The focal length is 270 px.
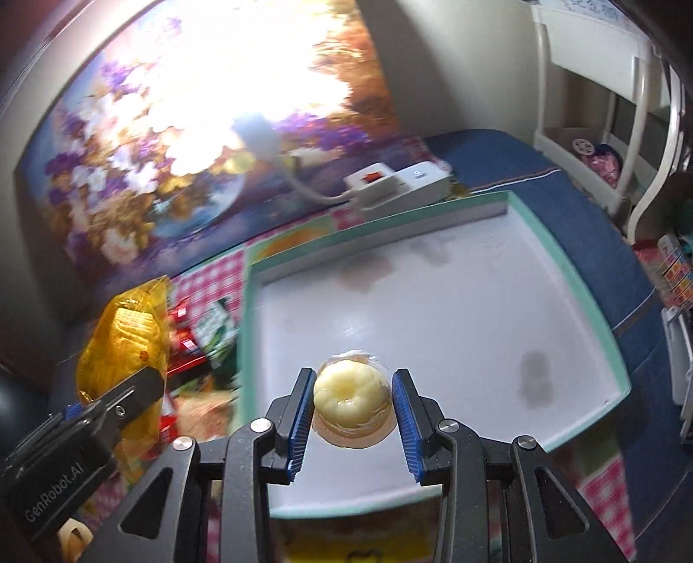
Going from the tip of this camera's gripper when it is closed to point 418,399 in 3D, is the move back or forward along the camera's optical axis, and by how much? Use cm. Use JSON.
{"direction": "back", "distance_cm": 3.5}

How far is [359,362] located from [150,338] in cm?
11.3

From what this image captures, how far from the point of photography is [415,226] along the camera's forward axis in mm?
254

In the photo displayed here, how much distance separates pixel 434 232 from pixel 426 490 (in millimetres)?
234

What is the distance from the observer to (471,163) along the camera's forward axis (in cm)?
31.5

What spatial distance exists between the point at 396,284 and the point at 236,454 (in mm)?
200

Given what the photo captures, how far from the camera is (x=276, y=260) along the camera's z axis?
0.262 m

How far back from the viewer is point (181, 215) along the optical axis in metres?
0.292

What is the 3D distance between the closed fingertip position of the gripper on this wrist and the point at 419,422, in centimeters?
5.3

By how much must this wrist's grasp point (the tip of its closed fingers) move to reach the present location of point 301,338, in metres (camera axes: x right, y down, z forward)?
(-0.046, -0.007, 0.106)

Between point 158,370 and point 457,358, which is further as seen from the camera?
point 457,358

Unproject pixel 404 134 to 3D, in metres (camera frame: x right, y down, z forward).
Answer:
(0.088, -0.284, 0.372)

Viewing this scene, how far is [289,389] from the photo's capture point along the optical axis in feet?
0.696

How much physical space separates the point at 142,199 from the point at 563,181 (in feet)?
1.938

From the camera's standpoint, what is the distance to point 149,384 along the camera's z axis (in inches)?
4.10

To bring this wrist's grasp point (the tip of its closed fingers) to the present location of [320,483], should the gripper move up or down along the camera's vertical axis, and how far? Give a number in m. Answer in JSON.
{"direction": "down", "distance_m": 0.098}

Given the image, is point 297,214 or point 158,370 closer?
point 158,370

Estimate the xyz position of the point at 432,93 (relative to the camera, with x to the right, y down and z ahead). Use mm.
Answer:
(132, -344, 318)

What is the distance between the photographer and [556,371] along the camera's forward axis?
0.528 ft

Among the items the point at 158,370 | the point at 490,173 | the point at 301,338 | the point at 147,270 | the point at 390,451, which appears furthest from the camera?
the point at 147,270

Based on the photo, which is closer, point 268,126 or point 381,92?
point 268,126

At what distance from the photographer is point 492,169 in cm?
30.1

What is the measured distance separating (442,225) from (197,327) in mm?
277

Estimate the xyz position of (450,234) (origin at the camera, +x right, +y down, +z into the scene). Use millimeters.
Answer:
(101, -72, 253)

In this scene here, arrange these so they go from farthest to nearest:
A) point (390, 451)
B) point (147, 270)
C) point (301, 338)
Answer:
point (147, 270) → point (301, 338) → point (390, 451)

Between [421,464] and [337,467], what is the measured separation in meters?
0.131

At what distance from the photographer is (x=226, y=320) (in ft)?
0.785
